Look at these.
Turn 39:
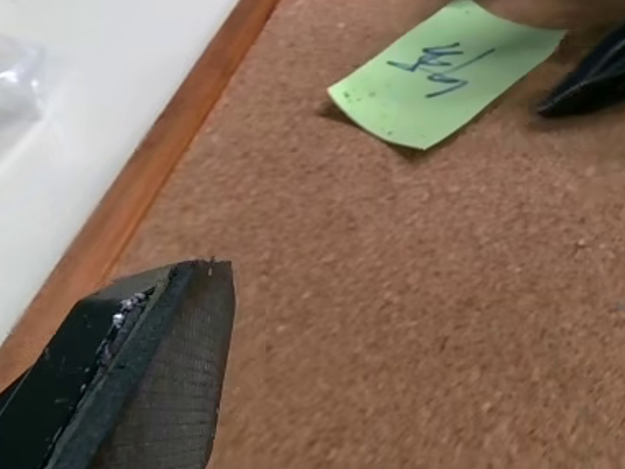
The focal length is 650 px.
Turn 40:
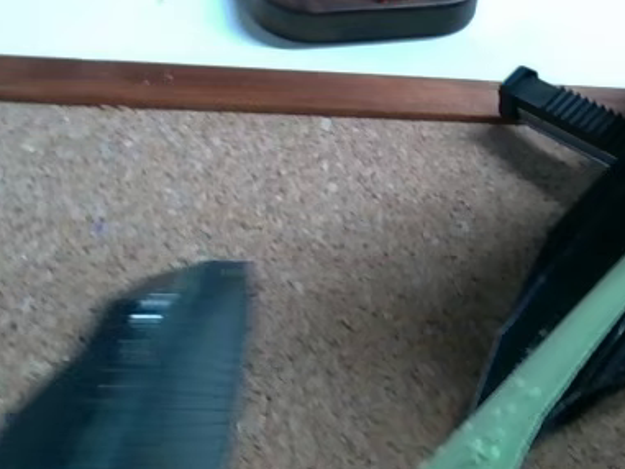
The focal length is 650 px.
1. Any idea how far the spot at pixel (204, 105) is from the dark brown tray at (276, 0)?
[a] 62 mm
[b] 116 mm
[a]
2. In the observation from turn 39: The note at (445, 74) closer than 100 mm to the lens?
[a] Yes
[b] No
[b]
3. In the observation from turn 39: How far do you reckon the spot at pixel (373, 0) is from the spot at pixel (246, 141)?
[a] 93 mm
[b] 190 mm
[a]
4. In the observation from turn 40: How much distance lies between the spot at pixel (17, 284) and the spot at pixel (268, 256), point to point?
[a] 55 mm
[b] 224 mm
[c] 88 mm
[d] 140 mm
[a]
